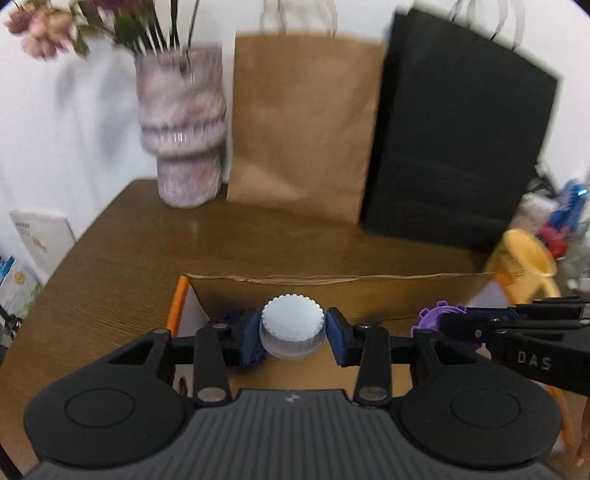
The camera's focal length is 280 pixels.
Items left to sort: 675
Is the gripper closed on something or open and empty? The gripper is closed on a small object with a white ribbed top.
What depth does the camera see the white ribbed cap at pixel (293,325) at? 13 cm
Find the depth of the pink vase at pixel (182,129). 31 cm
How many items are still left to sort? 675 items
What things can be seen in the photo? In view are a gripper, a white ribbed cap, an open box, a purple item, a brown bag, a black bag, a vase of flowers and a yellow mug on a wooden table.
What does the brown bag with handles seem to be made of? Paper
